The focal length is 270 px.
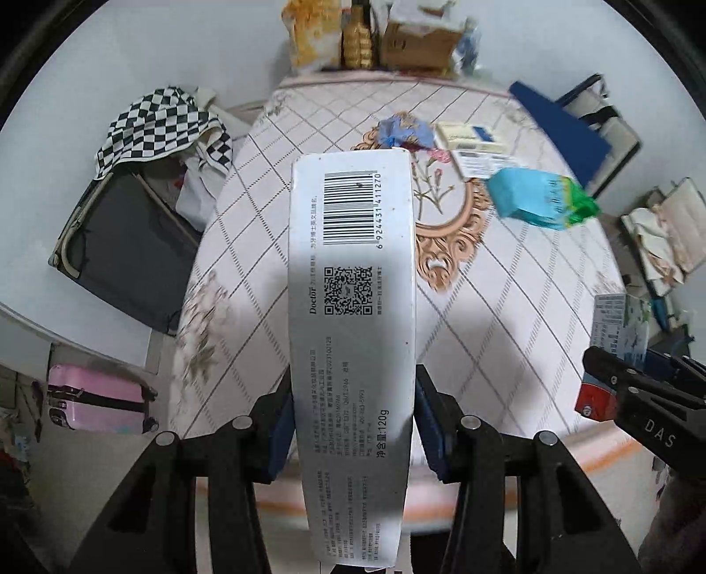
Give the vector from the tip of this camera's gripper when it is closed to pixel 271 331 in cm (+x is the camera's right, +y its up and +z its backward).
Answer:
(-9.7, -0.1, -16.9)

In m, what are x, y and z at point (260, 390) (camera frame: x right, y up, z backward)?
(-0.105, -0.100, -0.275)

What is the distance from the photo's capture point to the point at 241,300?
31.5 cm

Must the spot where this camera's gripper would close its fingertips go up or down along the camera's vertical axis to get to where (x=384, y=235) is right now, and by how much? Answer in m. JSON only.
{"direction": "up", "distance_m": 0.058}

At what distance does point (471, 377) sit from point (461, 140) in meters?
0.42

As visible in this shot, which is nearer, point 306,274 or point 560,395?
point 306,274

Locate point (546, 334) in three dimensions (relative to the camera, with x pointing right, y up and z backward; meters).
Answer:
(0.245, -0.045, -0.283)

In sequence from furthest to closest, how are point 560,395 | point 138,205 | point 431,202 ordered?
1. point 138,205
2. point 431,202
3. point 560,395

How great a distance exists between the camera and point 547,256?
32.5cm

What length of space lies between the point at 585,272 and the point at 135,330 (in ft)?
4.58

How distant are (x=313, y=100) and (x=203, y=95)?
0.60 metres

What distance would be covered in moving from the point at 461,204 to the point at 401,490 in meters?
0.37

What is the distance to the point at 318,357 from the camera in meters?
0.10

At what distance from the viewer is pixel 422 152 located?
1.337 feet

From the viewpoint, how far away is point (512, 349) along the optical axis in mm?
280

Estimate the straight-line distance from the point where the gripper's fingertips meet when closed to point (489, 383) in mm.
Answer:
211

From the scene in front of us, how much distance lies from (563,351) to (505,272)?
13.5 cm

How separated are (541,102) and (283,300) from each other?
0.97 meters

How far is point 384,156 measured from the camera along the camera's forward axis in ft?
0.31

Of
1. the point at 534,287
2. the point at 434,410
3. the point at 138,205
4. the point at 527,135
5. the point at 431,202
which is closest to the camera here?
the point at 434,410

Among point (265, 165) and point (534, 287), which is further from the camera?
point (265, 165)

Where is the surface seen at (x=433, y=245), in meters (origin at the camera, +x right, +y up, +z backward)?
(0.100, 0.070, -0.335)

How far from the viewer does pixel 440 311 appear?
0.990 feet

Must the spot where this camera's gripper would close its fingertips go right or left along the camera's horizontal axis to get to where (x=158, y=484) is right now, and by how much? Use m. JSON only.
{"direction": "left", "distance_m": 0.051}

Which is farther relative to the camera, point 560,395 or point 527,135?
point 527,135

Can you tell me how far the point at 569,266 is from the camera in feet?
1.04

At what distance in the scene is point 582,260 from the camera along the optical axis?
322mm
